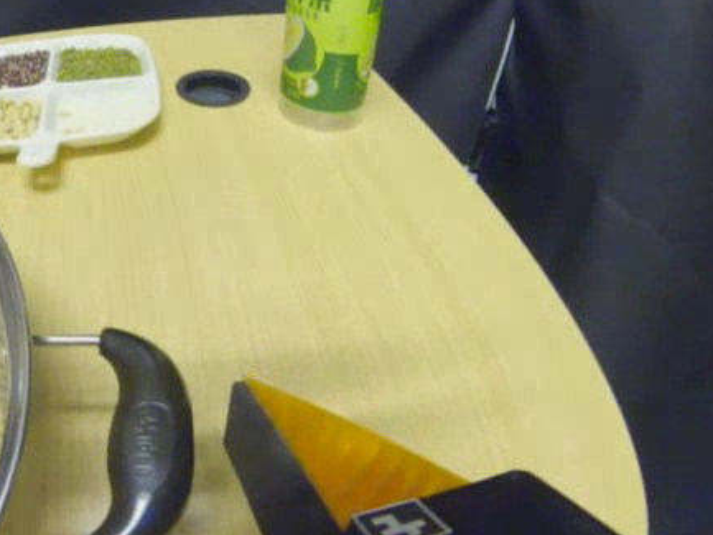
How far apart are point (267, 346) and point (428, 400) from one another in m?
0.077

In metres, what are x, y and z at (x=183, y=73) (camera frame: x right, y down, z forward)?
(-0.123, -0.167, 0.360)

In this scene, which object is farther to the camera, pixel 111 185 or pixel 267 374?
pixel 111 185

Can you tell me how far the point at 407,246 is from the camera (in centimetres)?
28.2

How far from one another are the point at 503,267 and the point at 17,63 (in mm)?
384

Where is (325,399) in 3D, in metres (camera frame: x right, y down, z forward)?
(-0.009, 0.060, 0.214)

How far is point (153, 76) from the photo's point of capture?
1.073ft

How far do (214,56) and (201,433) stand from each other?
0.335 m

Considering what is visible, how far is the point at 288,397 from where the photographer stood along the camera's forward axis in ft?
0.466

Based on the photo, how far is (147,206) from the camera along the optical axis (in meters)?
0.261

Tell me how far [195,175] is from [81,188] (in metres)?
0.066

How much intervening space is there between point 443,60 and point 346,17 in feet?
1.627

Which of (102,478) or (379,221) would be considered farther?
(379,221)

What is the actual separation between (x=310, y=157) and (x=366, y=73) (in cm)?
7.3

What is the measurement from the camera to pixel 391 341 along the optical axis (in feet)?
0.788

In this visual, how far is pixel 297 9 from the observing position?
282mm

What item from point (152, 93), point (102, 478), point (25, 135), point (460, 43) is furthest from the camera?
point (460, 43)

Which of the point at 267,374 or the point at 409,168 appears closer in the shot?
the point at 267,374

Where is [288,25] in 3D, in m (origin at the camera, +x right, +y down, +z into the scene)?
(-0.031, -0.167, 0.298)

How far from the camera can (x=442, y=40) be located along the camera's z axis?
697mm

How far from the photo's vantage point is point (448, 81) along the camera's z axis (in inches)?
29.88

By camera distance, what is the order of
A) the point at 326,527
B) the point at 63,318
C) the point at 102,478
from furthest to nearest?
the point at 63,318 > the point at 102,478 > the point at 326,527

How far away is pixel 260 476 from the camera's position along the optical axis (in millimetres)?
128
